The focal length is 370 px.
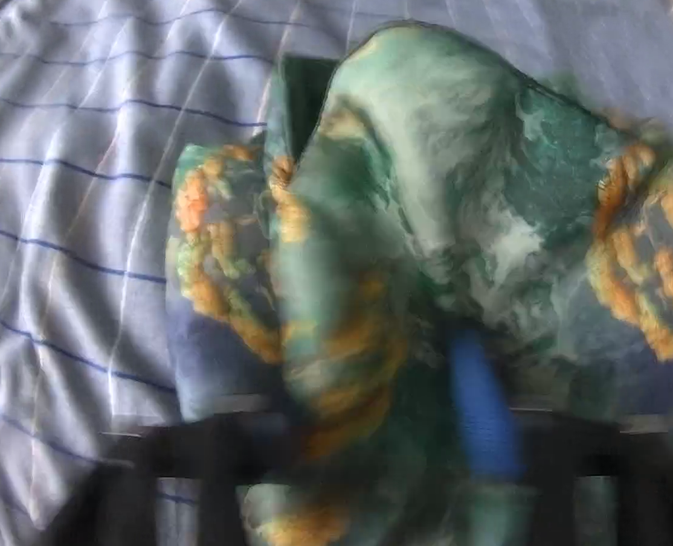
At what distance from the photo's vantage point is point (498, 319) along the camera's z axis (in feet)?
0.379

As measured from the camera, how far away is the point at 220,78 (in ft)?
0.643

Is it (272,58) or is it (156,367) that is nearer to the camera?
(156,367)

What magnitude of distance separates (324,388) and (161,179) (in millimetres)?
143

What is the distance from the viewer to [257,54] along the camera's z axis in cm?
20.5

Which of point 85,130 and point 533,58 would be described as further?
point 533,58

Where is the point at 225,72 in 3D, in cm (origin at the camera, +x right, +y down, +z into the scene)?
(-7.2, -11.9, 19.8)

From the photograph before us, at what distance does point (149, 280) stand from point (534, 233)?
6.29 inches

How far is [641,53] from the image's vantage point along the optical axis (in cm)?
34.2

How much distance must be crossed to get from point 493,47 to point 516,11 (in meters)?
0.111

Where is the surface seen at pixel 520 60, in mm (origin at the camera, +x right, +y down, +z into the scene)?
(159, -187, 261)

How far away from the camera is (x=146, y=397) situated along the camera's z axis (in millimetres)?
143

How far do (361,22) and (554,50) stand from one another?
19.8 cm

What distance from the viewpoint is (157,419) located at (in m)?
0.140

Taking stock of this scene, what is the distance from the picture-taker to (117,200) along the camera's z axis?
170 millimetres

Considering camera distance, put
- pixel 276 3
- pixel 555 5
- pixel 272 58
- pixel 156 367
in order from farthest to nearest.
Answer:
pixel 555 5, pixel 276 3, pixel 272 58, pixel 156 367

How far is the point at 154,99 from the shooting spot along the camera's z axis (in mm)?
190

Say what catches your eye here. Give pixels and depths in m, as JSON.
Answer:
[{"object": "striped blue bedsheet", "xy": [86, 139], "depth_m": 0.180}]
